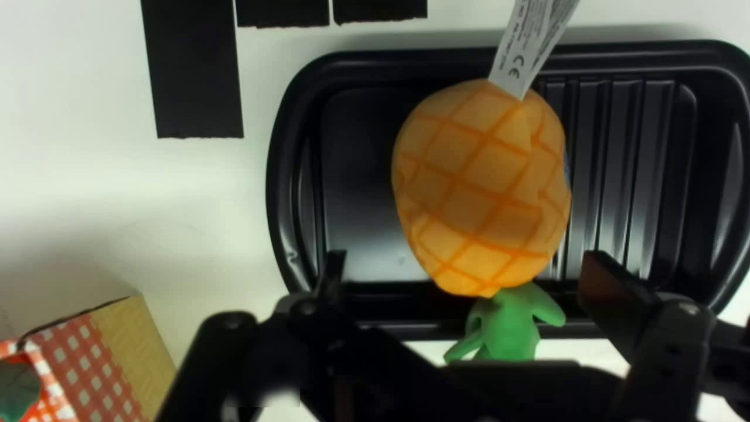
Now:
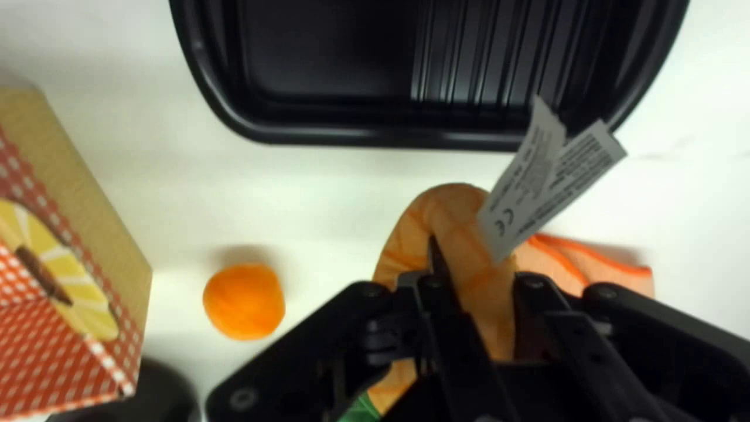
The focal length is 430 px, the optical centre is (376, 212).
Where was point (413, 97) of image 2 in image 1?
hidden
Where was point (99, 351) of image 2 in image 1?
out of view
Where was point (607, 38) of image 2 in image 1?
[690, 215]
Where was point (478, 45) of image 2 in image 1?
hidden
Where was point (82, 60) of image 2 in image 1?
[181, 266]
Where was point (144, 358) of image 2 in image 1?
out of view
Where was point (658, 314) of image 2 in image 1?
on the gripper
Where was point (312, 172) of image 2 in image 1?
hidden
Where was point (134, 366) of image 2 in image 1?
out of view
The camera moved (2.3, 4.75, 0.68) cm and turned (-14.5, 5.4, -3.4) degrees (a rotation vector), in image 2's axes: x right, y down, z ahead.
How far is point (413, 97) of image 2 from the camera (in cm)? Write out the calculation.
In image 1: hidden, so can't triangulate
Depth ≈ 26.1 cm
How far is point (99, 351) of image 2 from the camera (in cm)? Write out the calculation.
In image 1: out of view, so can't triangulate
Depth ≈ 21.9 cm
